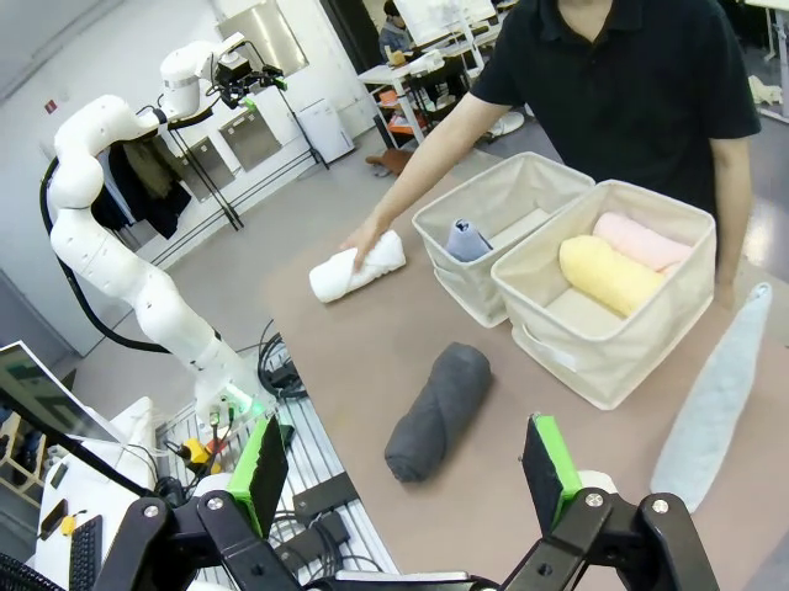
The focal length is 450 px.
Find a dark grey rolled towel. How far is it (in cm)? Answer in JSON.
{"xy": [438, 410], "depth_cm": 57.8}
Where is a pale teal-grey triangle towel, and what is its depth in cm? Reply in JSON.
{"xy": [714, 394], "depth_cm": 37.6}
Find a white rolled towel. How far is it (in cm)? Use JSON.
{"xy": [333, 280], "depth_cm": 93.6}
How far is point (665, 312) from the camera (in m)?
0.49
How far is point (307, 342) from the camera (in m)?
0.92
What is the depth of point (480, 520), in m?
0.52
